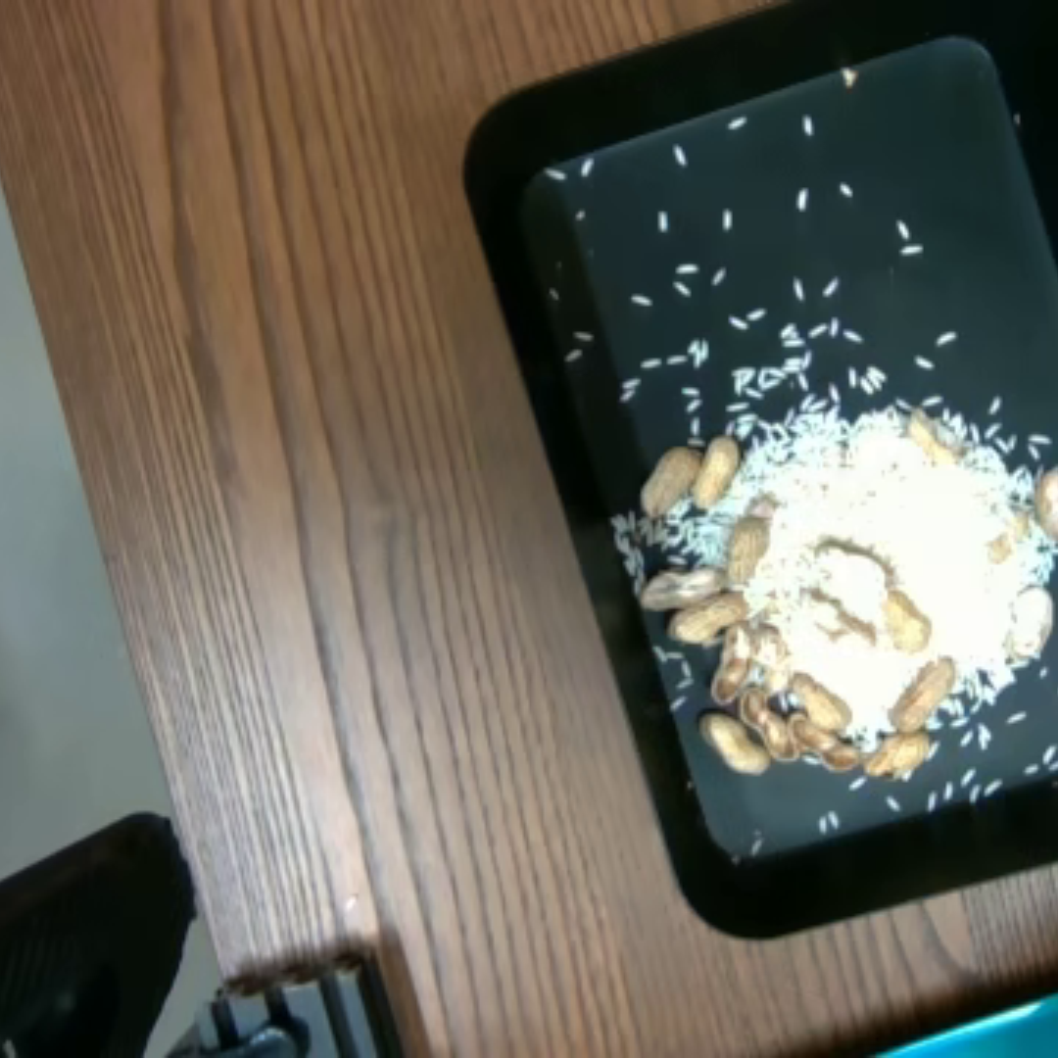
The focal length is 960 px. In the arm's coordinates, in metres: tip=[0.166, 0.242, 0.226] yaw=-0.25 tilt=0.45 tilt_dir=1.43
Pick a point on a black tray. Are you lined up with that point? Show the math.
Black tray: at (965, 142)
Spot straight below the gripper: (674, 623)
Gap right in the picture ≈ 0.095 m
Gap up in the picture ≈ 0.162 m
Picture right, in the arm's axes = (cos(yaw), sin(yaw)) = (cos(-0.25), sin(-0.25)) = (0.969, -0.247)
Picture up, in the arm's axes = (-sin(yaw), cos(yaw)) = (0.247, 0.969)
Move = gap right × picture right + gap up × picture up = 0.095 × (0.969, -0.247) + 0.162 × (0.247, 0.969) = (0.132, 0.134) m
New position = tip + move = (0.166, 0.242) + (0.132, 0.134) = (0.298, 0.376) m
Distance to move = √(0.132² + 0.134²) = 0.188 m
Lined up (within 0.02 m)? 0.188 ≥ 0.02, so no
